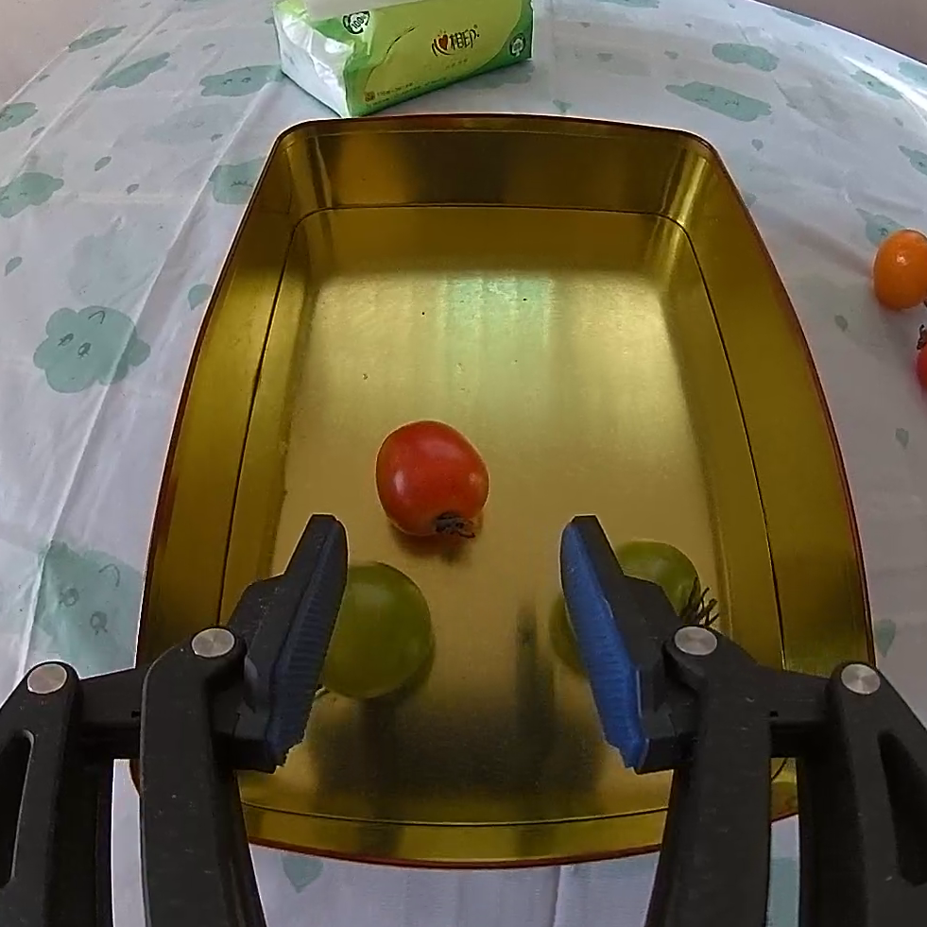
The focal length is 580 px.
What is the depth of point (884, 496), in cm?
17.5
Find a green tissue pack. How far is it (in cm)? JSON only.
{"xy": [406, 28], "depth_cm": 26.6}
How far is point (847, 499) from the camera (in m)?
0.124
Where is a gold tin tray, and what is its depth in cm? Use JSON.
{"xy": [789, 344], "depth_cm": 15.7}
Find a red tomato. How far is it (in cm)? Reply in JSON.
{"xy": [432, 476], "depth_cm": 15.6}
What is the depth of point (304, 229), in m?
0.240
